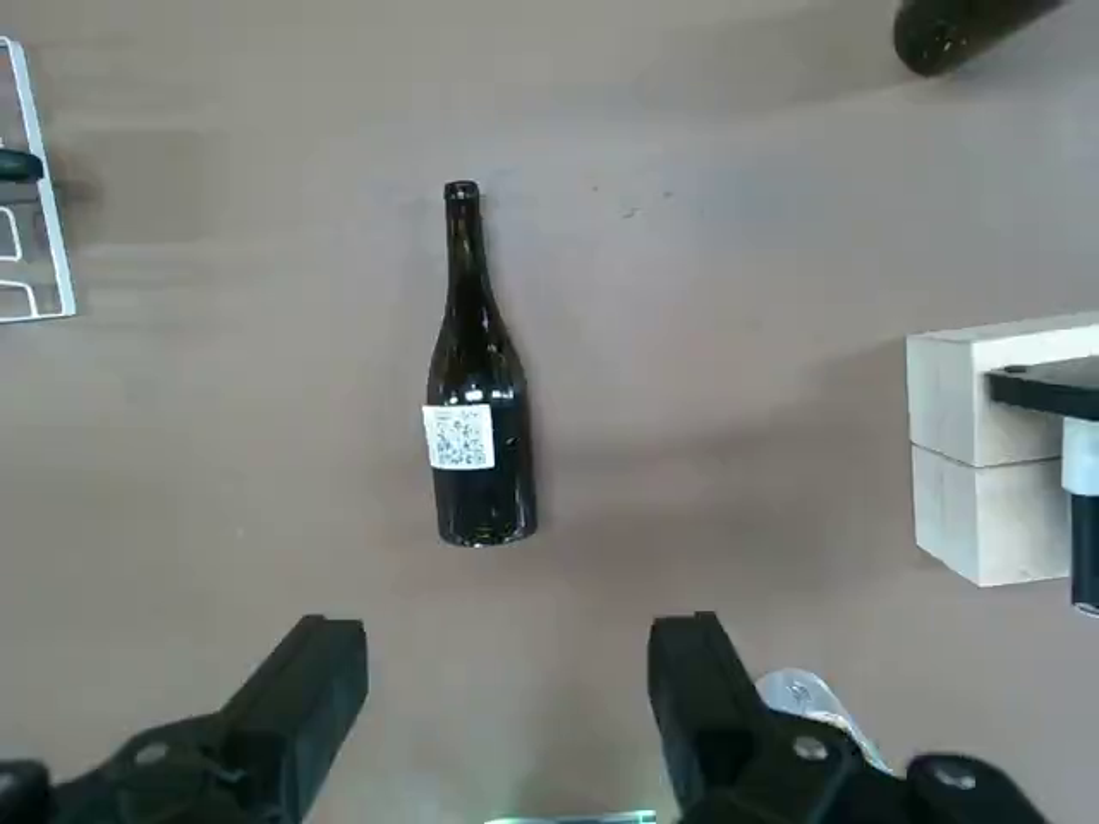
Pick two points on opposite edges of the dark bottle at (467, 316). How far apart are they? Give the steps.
Physical span: about 29.3 cm
Endpoints: (456, 182), (487, 543)
Span in the image = sqrt((487 - 456)^2 + (543 - 182)^2) = 362 px
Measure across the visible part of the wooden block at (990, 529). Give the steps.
Physical span: about 9.7 cm
Endpoints: (990, 467), (990, 586)
Span in the image = 586 - 467 = 119 px
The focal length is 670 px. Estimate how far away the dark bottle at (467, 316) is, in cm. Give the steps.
Depth = focal length * physical span / span in the image = 670 * 29.3 / 362 = 54.2 cm
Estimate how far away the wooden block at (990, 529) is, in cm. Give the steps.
Depth = focal length * physical span / span in the image = 670 * 9.7 / 119 = 54.6 cm
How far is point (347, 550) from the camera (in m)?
0.62
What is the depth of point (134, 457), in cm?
61.0
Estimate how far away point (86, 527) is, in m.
0.62
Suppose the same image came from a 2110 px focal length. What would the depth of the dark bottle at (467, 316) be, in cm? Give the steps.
Depth = focal length * physical span / span in the image = 2110 * 29.3 / 362 = 170.8 cm
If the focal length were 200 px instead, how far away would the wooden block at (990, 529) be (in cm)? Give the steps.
Depth = focal length * physical span / span in the image = 200 * 9.7 / 119 = 16.3 cm
